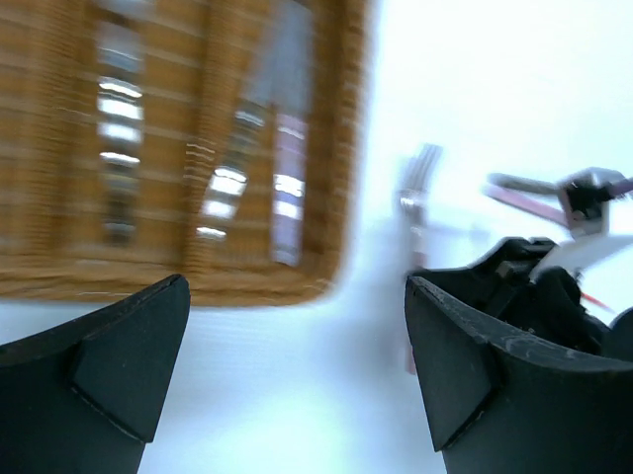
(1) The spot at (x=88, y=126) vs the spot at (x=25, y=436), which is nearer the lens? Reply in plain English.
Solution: The spot at (x=25, y=436).
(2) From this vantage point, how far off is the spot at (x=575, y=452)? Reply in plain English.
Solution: The spot at (x=575, y=452) sits about 5.7 centimetres away.
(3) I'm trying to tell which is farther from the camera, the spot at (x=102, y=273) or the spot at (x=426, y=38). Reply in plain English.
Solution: The spot at (x=426, y=38) is deeper.
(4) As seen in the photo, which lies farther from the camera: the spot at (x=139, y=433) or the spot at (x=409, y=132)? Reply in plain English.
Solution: The spot at (x=409, y=132) lies farther out.
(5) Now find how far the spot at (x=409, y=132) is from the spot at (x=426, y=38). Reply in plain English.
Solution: About 10.0 centimetres, straight-line.
